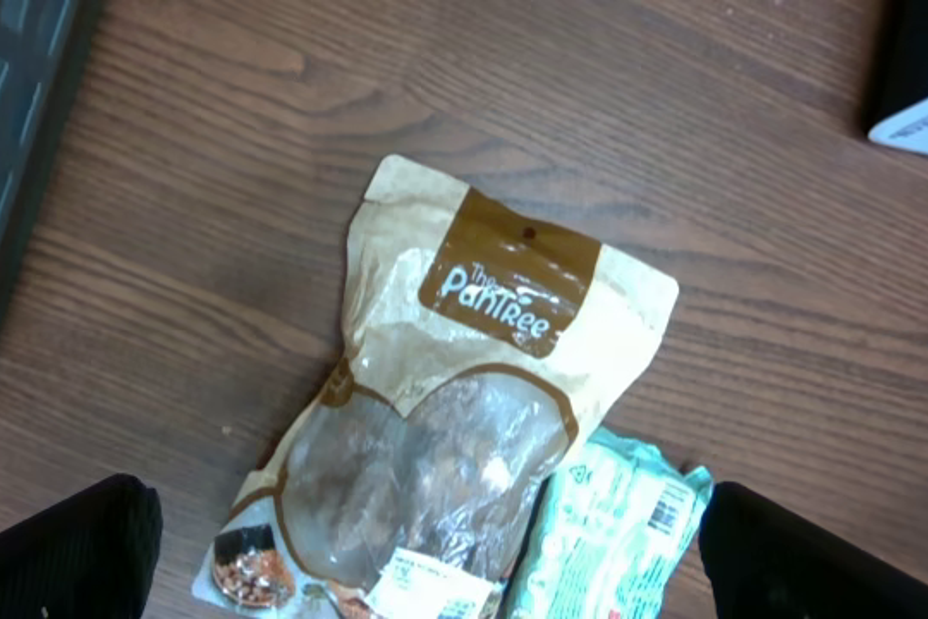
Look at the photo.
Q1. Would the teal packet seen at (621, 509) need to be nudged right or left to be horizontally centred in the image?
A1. Left

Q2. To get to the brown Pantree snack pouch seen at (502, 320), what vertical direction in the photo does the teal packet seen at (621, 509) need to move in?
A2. Up

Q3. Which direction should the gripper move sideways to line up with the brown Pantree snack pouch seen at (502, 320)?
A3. Right

